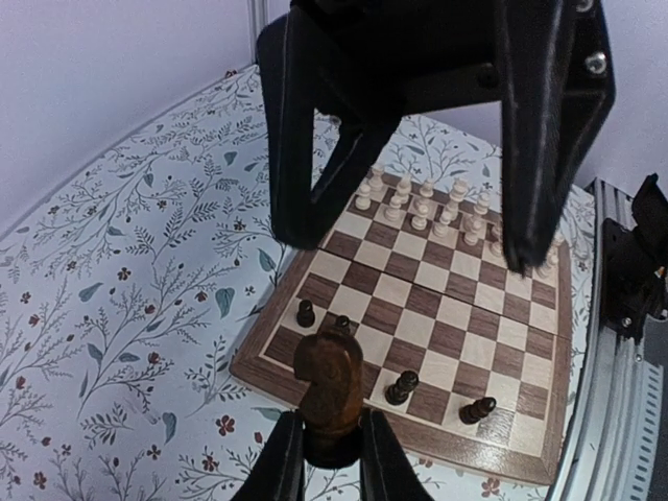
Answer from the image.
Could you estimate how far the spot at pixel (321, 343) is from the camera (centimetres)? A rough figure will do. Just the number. 8
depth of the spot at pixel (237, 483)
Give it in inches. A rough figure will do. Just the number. 9
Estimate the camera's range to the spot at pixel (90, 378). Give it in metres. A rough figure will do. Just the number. 0.27
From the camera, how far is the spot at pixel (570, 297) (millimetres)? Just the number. 319
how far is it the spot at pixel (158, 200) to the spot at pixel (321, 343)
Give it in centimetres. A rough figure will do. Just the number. 40
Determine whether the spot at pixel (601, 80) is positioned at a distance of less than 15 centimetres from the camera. yep
